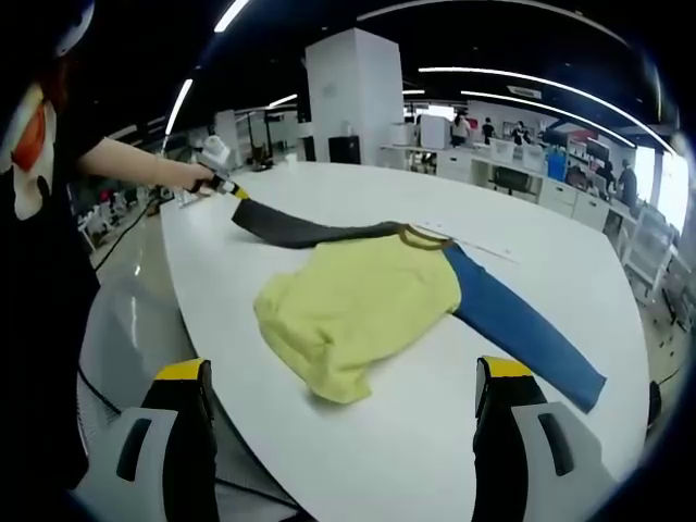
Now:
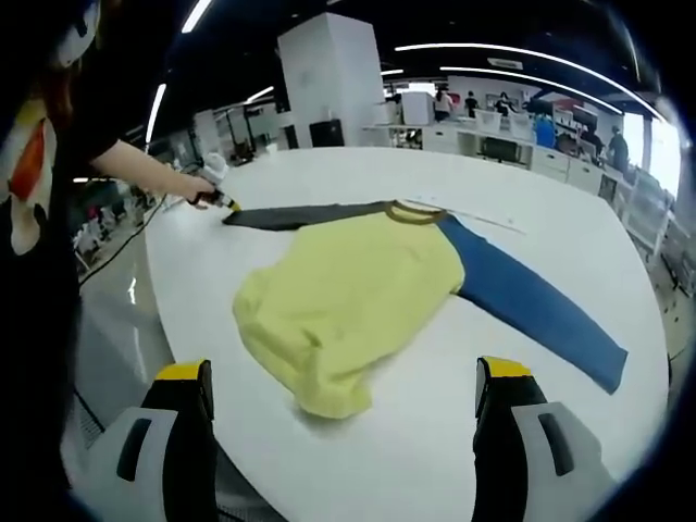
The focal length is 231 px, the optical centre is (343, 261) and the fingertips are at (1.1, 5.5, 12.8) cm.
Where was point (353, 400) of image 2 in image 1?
[356, 390]
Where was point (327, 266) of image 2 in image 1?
[342, 280]
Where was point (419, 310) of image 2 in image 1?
[418, 323]
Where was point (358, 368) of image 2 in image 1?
[362, 363]
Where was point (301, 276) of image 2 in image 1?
[318, 286]
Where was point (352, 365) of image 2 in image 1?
[358, 361]
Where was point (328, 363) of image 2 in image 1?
[338, 358]
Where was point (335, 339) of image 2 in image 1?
[345, 339]
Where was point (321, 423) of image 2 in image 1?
[327, 407]
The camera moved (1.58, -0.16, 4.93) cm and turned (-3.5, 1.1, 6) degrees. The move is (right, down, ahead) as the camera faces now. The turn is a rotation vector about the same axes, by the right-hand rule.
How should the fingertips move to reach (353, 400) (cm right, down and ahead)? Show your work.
In image 1: (356, 390)
Lens distortion: large, but it mostly cancels out here
Without the rotation = (356, 390) rotated by (3.5, -1.1, -6) degrees = (363, 370)
Disparity in y = 370 - 400 = -30 px
Pixels from centre = 370 - 261 = 109 px
Depth = (focal length × move down - pixels from centre × move ahead) / disparity = (231 × (-0.16) - 109 × 4.93) / (-30) = (-36.96 - 537.37) / (-30) = -574.33 / (-30) = 19.1 cm
Right of the camera ≈ 1.0 cm
Down from the camera ≈ 13.3 cm
Offset = (right, down, depth) - fingertips = (1.0, 13.3, 19.1) - (1.1, 5.5, 12.8) = (-0.1, 7.8, 6.3) cm
Would closing now pinch that exact spot? no
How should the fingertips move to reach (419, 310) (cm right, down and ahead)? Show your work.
In image 1: (418, 323)
Lens distortion: too large to triangulate
Depth ≈ 25.8 cm
Right of the camera ≈ 8.9 cm
Down from the camera ≈ 5.8 cm
Offset = (right, down, depth) - fingertips = (8.9, 5.8, 25.8) - (1.1, 5.5, 12.8) = (7.8, 0.3, 13.0) cm
Would closing now pinch that exact spot? no
